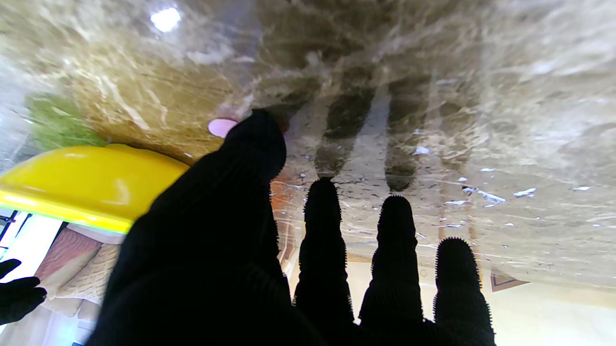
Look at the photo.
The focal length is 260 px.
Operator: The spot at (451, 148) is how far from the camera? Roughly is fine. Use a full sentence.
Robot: Seen from the camera, the spot at (451, 148) lies at a depth of 10 cm.
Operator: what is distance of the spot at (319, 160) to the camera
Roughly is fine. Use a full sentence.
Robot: In camera coordinates, the spot at (319, 160) has a depth of 13 cm.
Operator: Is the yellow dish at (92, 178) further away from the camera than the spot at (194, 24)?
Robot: yes
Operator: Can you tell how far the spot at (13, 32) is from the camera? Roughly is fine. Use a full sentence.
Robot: In this image, the depth of the spot at (13, 32) is roughly 9 cm.
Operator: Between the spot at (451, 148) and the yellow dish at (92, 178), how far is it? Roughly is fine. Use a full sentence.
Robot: The actual distance between the yellow dish at (92, 178) and the spot at (451, 148) is close to 16 cm.
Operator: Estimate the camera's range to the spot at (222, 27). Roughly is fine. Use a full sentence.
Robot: Along the camera's viewing axis, the spot at (222, 27) is 7 cm out.
